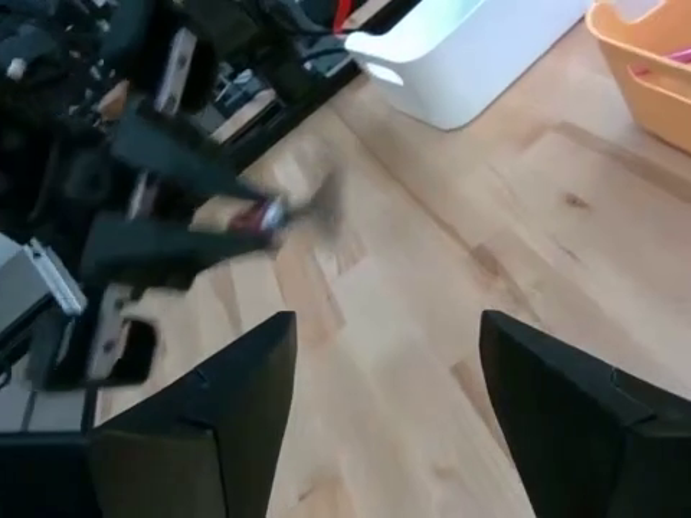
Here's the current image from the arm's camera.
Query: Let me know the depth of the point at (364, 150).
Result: 47.7 centimetres
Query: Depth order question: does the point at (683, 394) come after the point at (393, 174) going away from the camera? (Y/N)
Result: N
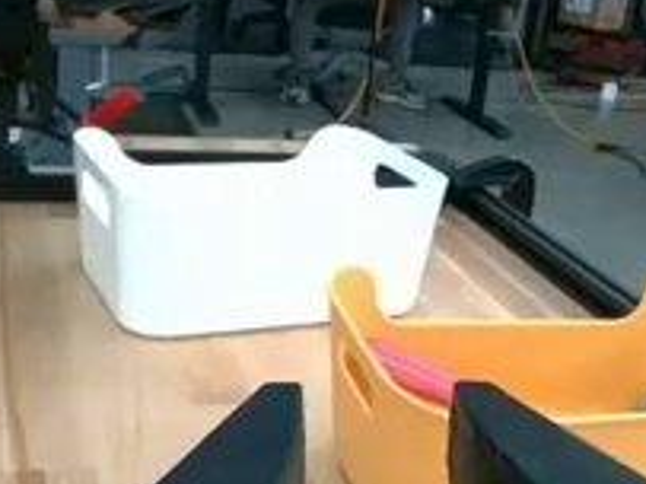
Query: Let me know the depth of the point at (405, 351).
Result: 46.4 centimetres
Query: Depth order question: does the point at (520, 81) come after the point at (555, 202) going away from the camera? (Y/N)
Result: Y
